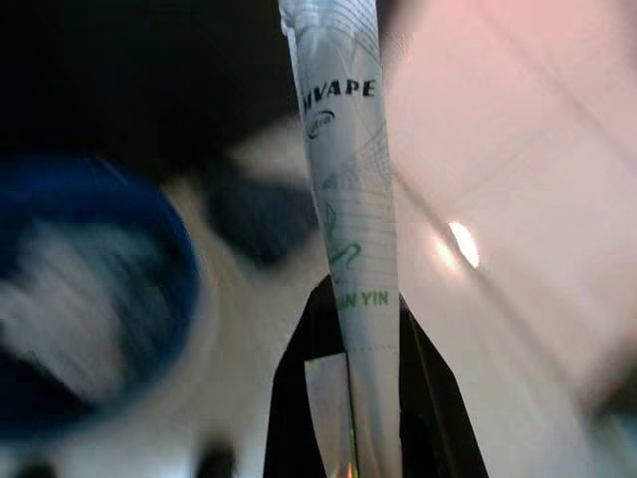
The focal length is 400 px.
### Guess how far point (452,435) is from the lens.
6.2 cm

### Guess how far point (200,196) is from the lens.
81.0 cm

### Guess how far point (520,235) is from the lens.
86.8 cm

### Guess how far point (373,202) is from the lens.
6.9 cm

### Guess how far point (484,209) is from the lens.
88.0 cm

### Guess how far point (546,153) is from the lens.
96.2 cm

